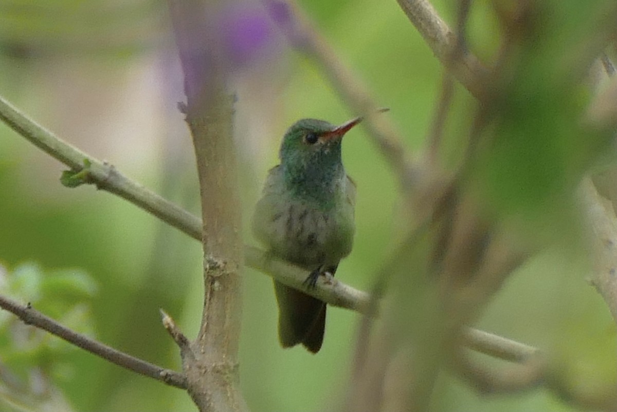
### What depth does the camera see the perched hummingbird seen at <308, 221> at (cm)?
49.3 centimeters

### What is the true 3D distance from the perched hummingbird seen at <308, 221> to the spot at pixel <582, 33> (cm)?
28.9 centimeters

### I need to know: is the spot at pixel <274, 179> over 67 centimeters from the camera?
nope

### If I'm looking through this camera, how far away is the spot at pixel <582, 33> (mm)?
210 millimeters

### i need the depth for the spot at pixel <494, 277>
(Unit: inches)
8.6 inches

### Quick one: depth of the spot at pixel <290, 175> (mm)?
509 millimeters

